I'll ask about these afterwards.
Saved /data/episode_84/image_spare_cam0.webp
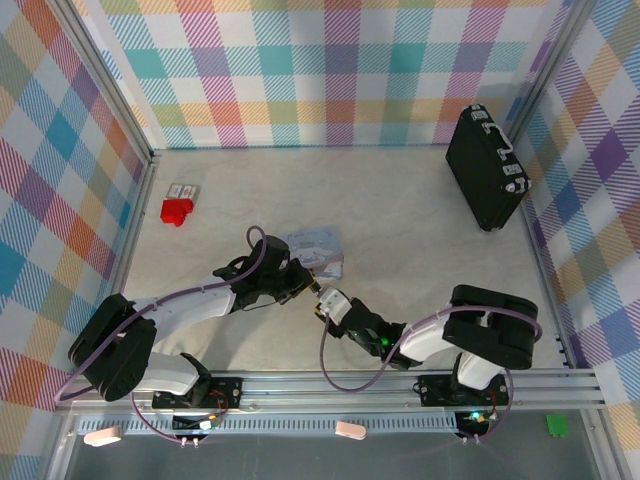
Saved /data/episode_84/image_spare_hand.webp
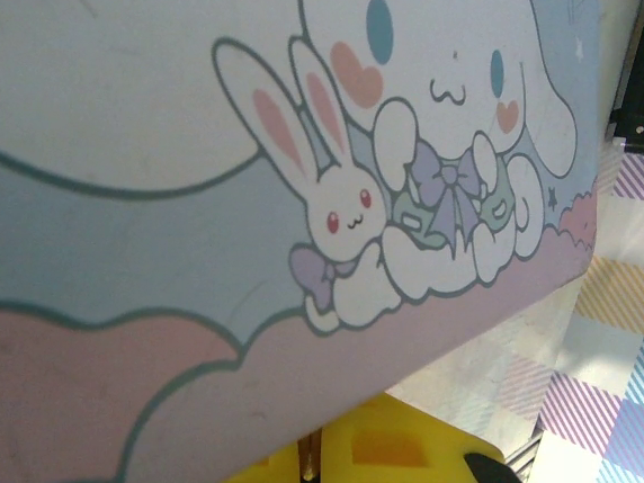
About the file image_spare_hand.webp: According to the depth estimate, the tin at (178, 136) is 4.4 cm from the camera.
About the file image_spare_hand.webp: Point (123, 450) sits 4.4 cm from the camera.
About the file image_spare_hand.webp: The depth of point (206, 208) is 4.7 cm.
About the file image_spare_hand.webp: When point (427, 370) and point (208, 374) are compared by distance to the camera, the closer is point (208, 374).
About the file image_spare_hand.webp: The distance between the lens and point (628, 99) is 46.5 cm.
